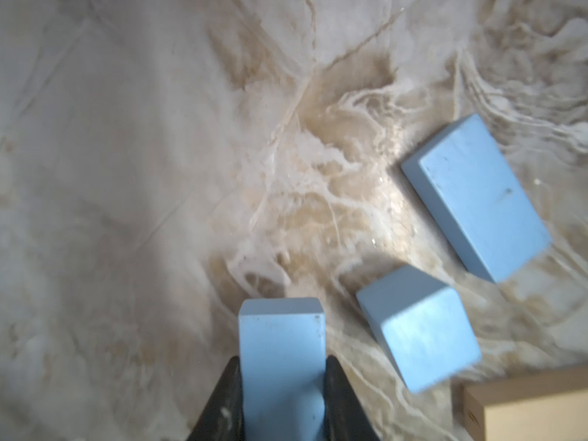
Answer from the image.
Query: What's the distance from my viewpoint to the flat bar at 477,199? Answer in a sentence.
Result: The z-distance from the camera to the flat bar at 477,199 is 0.100 metres.
Query: Roughly how much farther back than the cube at 418,328 is the surface at 563,186? Answer in a sentence.
Result: The surface at 563,186 is more remote from the camera than the cube at 418,328 by 0.029 metres.
Query: Depth comparison between the surface at 144,75 and the light-blue block at 280,335: which is farther? Answer in a sentence.
Result: Given the surface at 144,75 and the light-blue block at 280,335, the farther one from the lens is the surface at 144,75.
Query: Is the gap between the camera and the surface at 173,327 smaller than 0.06 metres? Return a boolean.
Result: False
